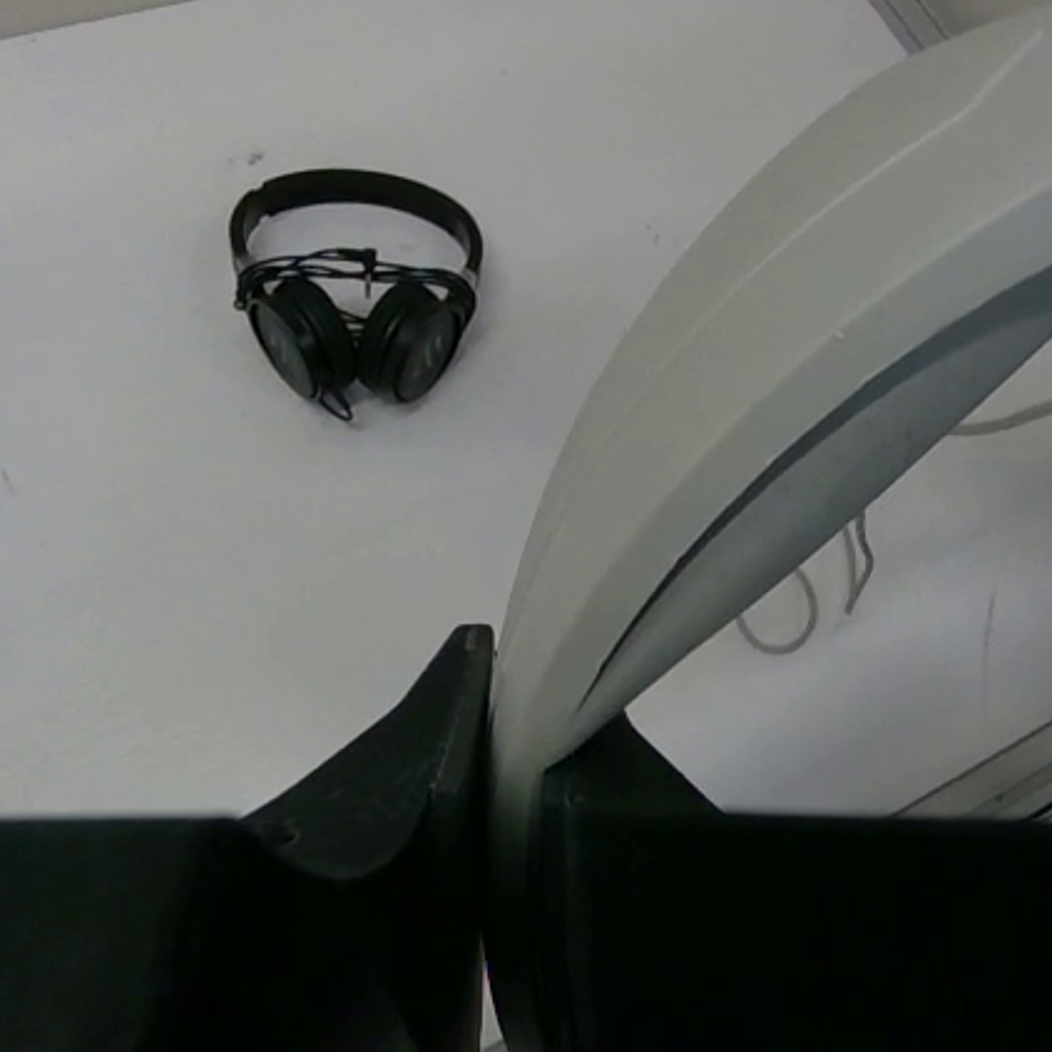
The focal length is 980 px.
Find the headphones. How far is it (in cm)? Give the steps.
Pixel: (322, 346)
Opposite edges: (237, 294), (476, 294)
Size in pixels = 476 − 237 = 239 px
Real size ≈ 13.6 cm
Distance from the camera = focal length × real size / size in pixels = 980 × 13.6 / 239 = 55.8 cm
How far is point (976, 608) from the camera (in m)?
0.615
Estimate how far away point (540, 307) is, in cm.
63.9
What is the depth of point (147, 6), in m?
0.669
